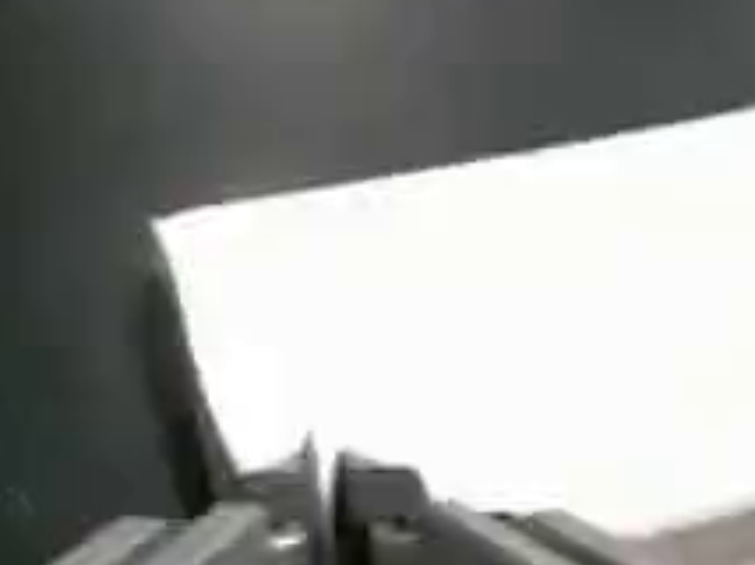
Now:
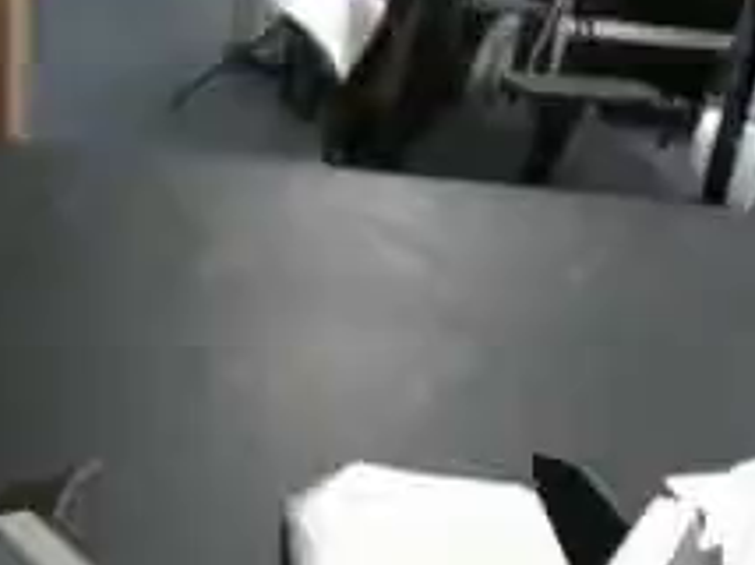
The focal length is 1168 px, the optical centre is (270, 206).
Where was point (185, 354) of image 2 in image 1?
out of view
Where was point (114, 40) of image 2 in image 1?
out of view
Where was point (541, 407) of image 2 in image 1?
out of view
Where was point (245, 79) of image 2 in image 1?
out of view
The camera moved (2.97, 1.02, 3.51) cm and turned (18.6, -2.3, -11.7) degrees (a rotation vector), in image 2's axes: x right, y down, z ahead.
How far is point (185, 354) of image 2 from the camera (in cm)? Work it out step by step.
In image 1: out of view, so can't triangulate
Estimated depth ~ 41.9 cm
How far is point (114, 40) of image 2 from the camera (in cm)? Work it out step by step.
In image 1: out of view, so can't triangulate
Estimated depth ~ 410.1 cm
